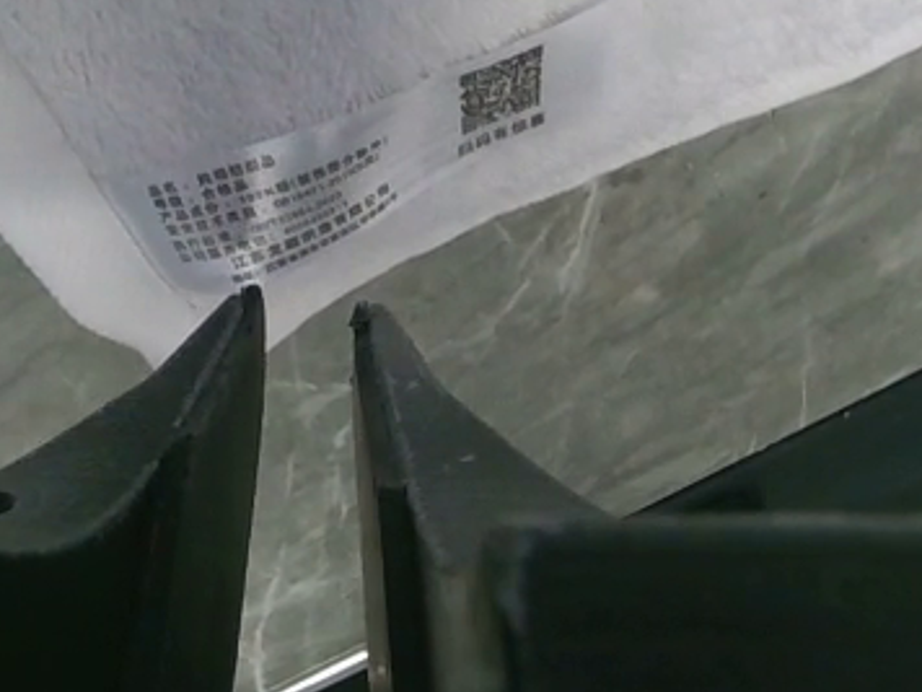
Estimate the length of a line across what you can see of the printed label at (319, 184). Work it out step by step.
Real size: about 8.7 cm
Opposite edges: (146, 248), (593, 83)
Size in the image = sqrt((593 - 146)^2 + (248 - 83)^2) = 476 px
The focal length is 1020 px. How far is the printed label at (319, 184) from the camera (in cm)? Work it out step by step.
Depth = focal length * real size / size in the image = 1020 * 8.7 / 476 = 18.6 cm
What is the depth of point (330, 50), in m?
0.166
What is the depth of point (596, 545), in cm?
3.3
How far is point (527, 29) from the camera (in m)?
0.174
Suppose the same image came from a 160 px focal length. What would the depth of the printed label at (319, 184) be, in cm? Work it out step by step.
Depth = focal length * real size / size in the image = 160 * 8.7 / 476 = 2.9 cm
